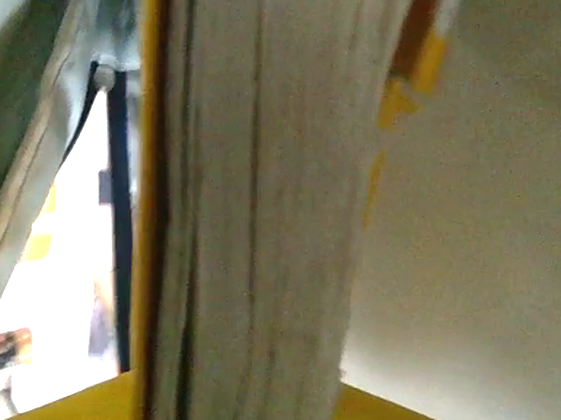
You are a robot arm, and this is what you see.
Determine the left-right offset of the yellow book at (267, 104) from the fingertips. right by 3 mm
